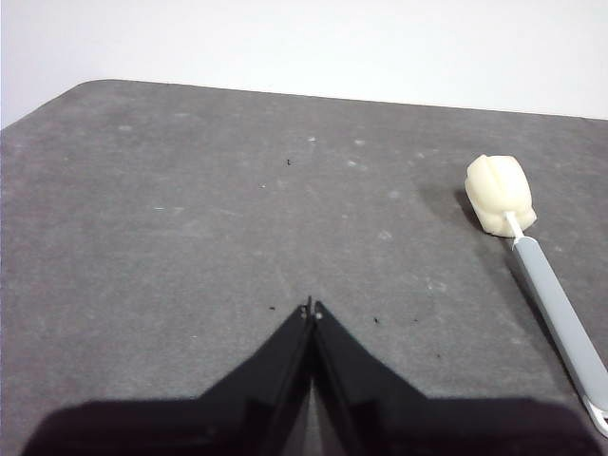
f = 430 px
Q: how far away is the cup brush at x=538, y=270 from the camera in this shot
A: Approximately 32.9 cm.
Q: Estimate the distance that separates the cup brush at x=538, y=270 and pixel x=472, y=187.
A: Approximately 11.2 cm.
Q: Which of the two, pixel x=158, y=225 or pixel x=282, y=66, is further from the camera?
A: Pixel x=282, y=66.
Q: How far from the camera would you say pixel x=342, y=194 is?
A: Approximately 45.0 cm.
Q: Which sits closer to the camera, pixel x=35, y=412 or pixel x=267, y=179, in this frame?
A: Pixel x=35, y=412.
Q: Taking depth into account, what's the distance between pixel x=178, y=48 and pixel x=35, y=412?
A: Approximately 60.9 cm.
